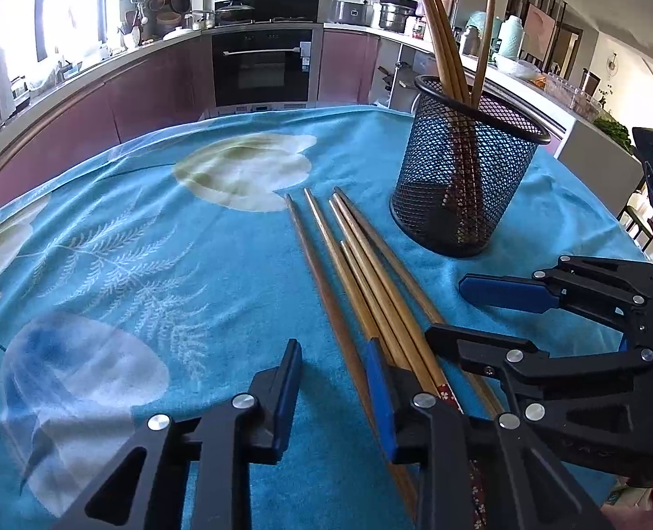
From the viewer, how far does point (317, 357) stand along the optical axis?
0.13m

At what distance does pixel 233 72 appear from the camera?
175.8cm

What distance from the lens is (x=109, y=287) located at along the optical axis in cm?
13.8

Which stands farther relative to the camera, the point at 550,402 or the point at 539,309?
the point at 539,309

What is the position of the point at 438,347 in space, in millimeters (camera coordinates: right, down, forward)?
(55, 41, 130)

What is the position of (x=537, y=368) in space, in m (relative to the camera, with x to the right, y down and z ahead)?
(0.075, 0.036, 0.077)

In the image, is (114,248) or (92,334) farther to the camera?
(114,248)

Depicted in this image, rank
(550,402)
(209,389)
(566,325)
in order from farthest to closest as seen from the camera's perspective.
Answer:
(566,325), (209,389), (550,402)

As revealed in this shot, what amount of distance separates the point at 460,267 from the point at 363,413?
0.11m

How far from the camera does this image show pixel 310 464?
0.315 feet

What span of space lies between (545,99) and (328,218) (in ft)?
2.34

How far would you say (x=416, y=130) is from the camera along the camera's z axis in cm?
15.2

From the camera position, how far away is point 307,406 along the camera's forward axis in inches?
4.46

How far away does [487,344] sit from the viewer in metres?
0.11

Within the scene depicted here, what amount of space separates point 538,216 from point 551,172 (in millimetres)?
167

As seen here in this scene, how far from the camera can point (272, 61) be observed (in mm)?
1747

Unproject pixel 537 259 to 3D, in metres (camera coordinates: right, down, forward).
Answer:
(0.169, -0.006, 0.184)

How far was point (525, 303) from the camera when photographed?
12.7 cm

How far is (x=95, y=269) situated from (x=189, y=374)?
0.11 m

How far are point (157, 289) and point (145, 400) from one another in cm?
6.4

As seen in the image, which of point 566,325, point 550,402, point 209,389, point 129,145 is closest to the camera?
point 550,402

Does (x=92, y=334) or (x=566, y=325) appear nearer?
(x=92, y=334)

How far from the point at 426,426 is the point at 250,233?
0.15m
